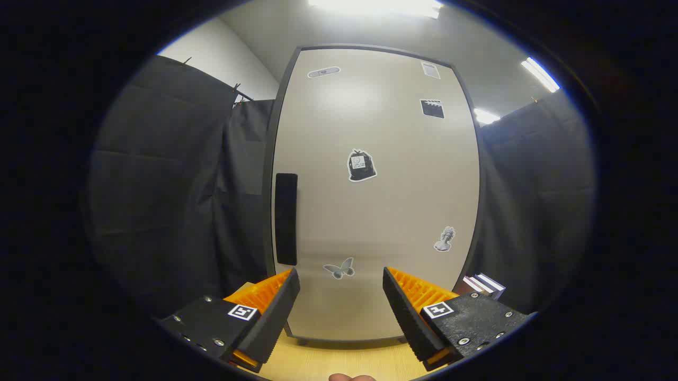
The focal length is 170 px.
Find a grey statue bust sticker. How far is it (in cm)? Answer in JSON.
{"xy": [445, 238], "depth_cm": 25.2}
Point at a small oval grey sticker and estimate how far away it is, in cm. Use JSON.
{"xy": [323, 72], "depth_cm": 23.7}
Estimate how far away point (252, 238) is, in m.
0.906
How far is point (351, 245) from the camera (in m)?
0.255
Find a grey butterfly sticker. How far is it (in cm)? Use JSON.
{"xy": [339, 269], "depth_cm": 26.0}
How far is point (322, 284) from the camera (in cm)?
26.4
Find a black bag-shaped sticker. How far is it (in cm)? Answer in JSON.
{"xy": [362, 165], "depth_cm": 24.6}
